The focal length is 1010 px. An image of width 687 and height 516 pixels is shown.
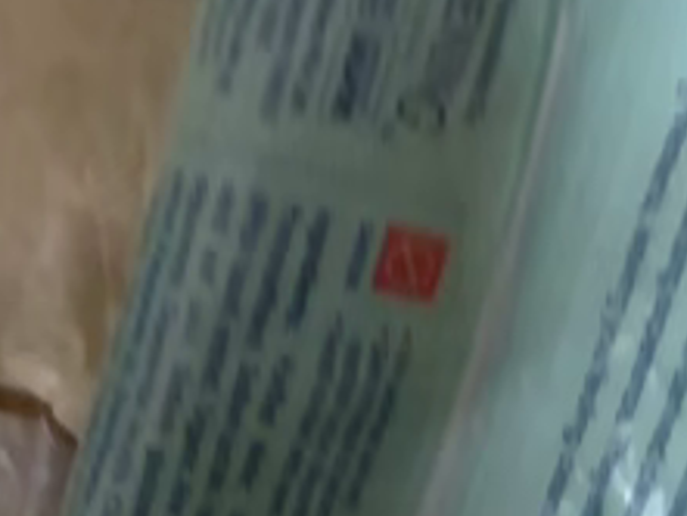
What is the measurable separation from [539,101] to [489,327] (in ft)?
0.06

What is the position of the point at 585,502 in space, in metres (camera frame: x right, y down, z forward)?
(0.018, 0.018, 0.074)

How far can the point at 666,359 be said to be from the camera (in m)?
0.07

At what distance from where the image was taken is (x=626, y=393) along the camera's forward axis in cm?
7.3

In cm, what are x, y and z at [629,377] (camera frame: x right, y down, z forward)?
(2.0, 0.9, 7.3)

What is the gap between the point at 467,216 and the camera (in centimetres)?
7.6

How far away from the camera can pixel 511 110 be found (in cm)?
7.5

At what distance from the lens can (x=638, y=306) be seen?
0.07 m

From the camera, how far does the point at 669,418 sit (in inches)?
2.85

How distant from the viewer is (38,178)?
0.333 ft

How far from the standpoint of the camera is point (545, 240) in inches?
2.92

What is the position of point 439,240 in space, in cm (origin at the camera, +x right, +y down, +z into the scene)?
(0.7, -0.1, 7.7)

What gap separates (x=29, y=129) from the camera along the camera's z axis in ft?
0.33
